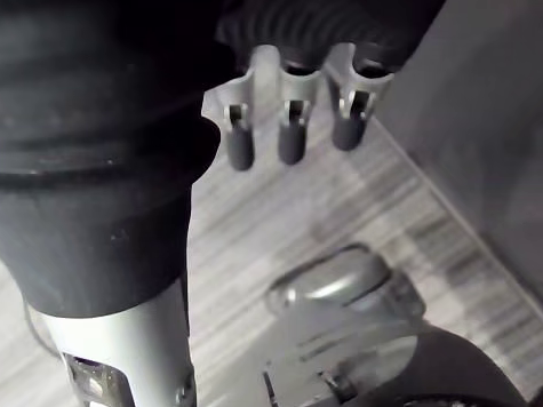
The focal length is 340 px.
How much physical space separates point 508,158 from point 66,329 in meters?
0.23

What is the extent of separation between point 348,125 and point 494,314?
498mm

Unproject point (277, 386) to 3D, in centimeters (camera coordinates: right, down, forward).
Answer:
(0.3, 8.9, 16.6)

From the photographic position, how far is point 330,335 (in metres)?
0.19

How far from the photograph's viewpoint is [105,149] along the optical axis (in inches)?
2.20

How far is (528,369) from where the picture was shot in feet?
1.61

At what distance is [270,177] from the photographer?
24.66 inches

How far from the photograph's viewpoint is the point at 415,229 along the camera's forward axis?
551mm

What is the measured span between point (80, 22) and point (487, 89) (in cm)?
20.1

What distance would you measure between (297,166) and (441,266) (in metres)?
0.29

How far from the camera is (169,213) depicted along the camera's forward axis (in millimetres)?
69

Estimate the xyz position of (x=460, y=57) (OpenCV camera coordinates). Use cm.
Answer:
(10.4, -8.0, 18.7)

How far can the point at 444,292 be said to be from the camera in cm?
52.8

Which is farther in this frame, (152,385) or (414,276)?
(414,276)

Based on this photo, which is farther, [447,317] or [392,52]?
[447,317]

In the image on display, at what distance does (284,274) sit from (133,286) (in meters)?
0.54

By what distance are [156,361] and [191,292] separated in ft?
1.86

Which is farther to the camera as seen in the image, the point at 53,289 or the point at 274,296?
the point at 274,296

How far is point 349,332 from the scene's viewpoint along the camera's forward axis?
18.2cm

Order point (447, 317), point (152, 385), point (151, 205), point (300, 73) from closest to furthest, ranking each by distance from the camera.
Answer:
point (151, 205) → point (152, 385) → point (300, 73) → point (447, 317)

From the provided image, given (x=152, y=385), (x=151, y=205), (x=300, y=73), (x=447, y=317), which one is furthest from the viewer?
(x=447, y=317)

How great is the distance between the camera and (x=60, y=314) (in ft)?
0.24

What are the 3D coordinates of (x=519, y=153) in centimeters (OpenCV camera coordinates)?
(14.0, -2.8, 19.1)
